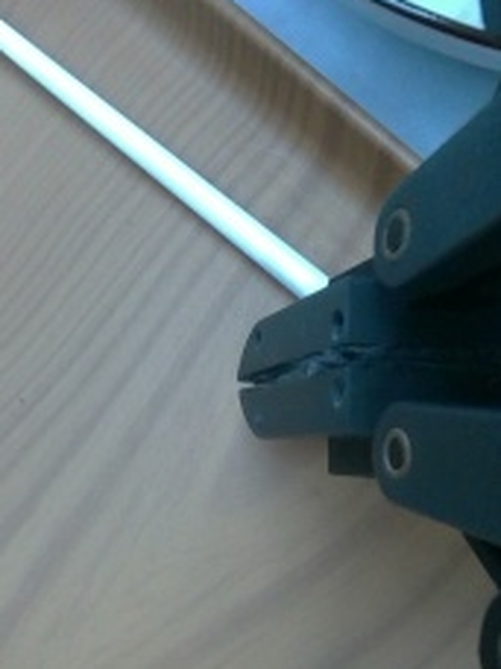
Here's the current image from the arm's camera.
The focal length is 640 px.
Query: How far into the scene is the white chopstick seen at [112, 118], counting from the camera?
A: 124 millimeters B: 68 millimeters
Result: A
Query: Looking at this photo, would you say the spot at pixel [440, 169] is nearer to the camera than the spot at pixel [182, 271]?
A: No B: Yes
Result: B
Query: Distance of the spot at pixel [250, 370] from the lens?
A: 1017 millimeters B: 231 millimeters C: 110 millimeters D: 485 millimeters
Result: C
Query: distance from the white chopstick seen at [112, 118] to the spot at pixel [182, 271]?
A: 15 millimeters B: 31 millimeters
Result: B
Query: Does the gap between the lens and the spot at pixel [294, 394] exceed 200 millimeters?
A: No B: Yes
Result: A
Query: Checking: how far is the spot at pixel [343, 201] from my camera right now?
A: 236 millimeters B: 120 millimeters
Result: B
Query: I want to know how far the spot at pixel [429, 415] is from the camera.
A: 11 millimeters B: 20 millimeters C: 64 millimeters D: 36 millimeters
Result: C
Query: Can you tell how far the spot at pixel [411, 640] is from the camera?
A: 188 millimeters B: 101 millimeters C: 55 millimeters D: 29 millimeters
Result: B
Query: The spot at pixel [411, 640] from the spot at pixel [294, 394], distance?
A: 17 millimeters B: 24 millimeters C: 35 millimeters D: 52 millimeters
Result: D
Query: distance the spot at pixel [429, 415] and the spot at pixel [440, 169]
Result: 24 millimeters.
